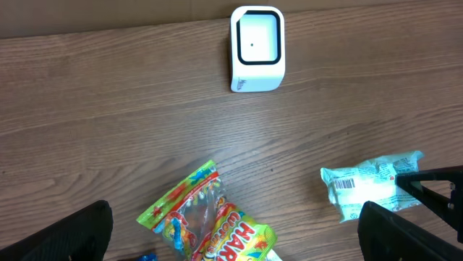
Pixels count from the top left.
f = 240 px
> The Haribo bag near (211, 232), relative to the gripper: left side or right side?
Left.
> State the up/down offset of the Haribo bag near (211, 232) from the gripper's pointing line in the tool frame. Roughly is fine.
Down: 205 millimetres.
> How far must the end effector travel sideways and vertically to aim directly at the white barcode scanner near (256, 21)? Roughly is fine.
Right: 38 millimetres; up: 65 millimetres.
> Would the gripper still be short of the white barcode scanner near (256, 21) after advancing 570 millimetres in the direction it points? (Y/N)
N.
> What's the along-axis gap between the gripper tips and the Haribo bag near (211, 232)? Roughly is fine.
About 167 millimetres.
